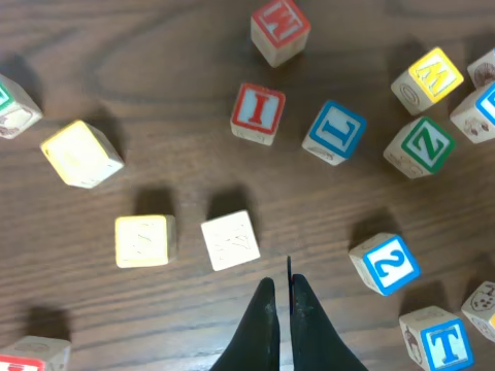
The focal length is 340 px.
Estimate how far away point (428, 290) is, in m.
0.24
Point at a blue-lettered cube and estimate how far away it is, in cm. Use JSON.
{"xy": [336, 130], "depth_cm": 21.9}
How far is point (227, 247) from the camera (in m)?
0.21
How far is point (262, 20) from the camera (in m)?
0.22
